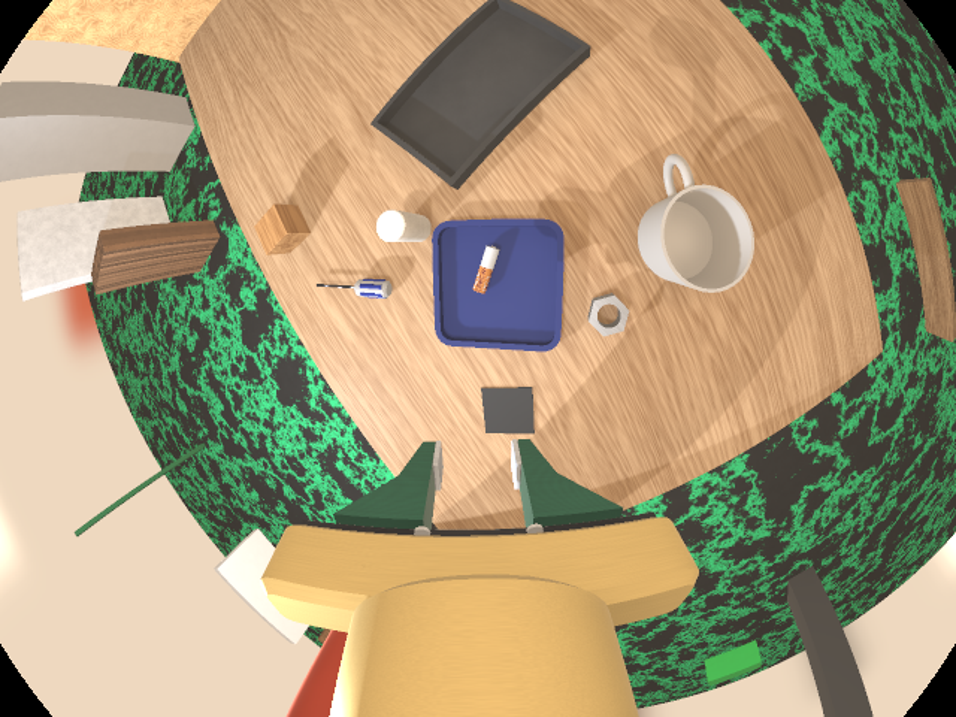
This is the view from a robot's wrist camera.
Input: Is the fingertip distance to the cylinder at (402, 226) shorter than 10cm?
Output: no
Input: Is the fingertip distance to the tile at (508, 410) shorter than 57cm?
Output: yes
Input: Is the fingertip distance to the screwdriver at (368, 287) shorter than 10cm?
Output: no
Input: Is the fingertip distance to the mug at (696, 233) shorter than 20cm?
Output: no
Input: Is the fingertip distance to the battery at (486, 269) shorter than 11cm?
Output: no
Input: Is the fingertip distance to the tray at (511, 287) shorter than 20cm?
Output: no
